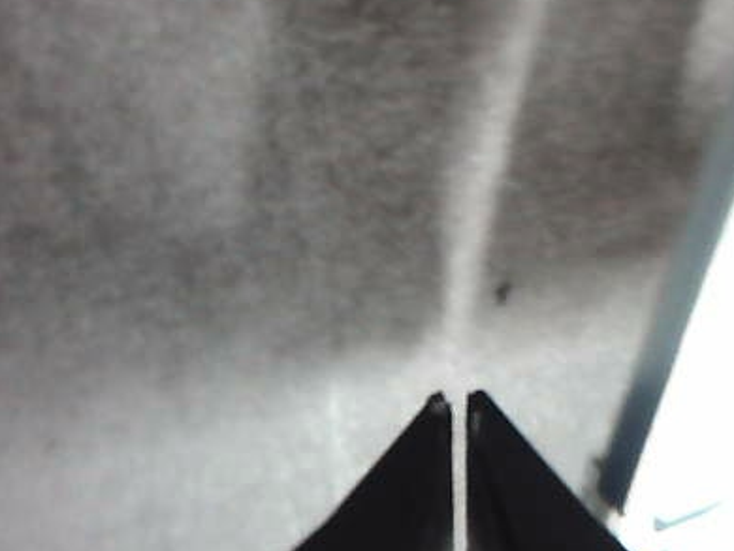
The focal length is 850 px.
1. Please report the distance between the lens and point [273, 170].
around 11.0 cm
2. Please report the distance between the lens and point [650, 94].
around 13.6 cm
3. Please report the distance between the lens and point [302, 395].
around 13.2 cm
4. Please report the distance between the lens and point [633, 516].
around 11.0 cm
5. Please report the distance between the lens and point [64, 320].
around 10.7 cm
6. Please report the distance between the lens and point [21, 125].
around 9.4 cm
